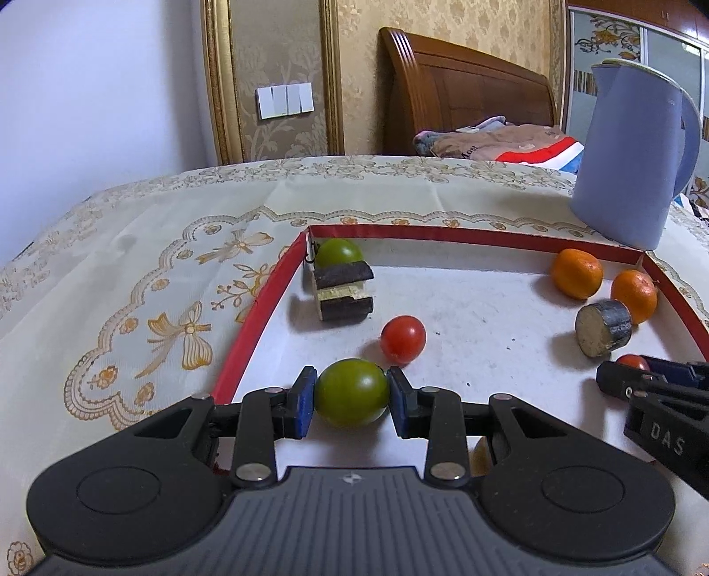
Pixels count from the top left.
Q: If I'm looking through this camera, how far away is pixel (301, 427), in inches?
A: 4.0 inches from the camera.
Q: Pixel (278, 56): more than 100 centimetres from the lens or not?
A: Nope.
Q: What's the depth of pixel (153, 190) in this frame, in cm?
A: Roughly 49.3 centimetres.
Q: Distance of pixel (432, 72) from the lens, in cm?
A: Close to 104.4 centimetres.
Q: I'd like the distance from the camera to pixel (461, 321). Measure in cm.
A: Pixel (461, 321) sits about 21.3 centimetres away.
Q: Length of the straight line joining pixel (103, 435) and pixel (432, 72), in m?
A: approx 1.386 metres
